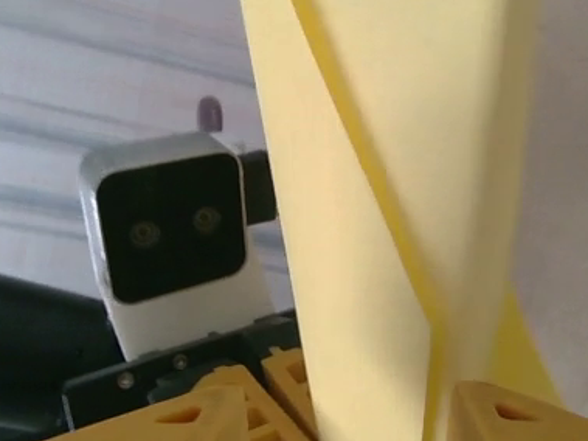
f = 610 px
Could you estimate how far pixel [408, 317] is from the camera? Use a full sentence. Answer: From the viewpoint of this photo, pixel [408, 317] is 106 millimetres away.
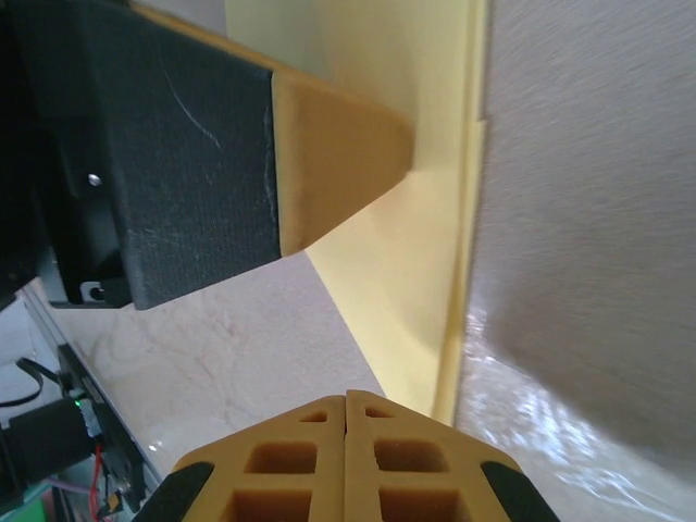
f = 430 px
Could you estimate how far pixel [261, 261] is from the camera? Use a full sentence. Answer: From the viewpoint of this photo, pixel [261, 261] is 87 millimetres away.
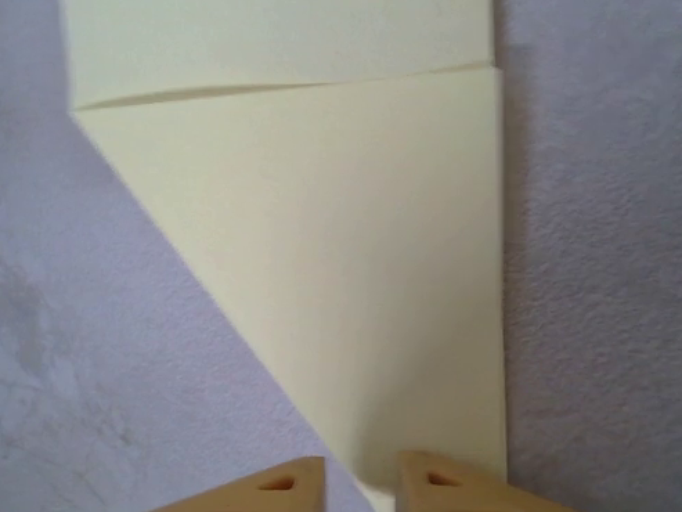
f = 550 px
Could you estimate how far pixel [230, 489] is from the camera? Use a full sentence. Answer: From the viewpoint of this photo, pixel [230, 489] is 77 millimetres away.
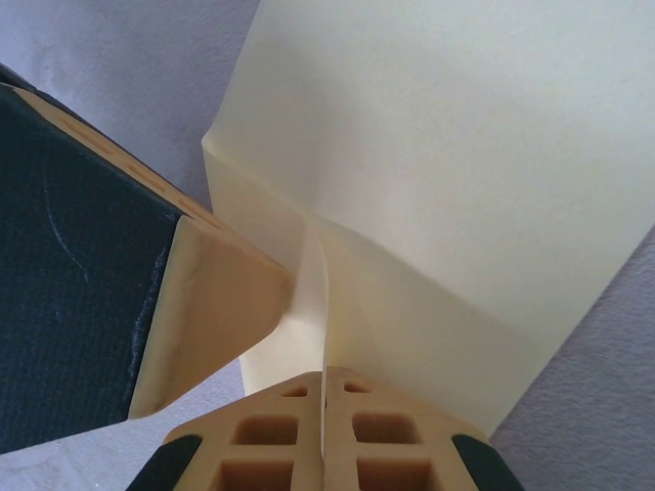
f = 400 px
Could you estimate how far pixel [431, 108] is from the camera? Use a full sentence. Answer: From the viewpoint of this photo, pixel [431, 108] is 82 millimetres away.
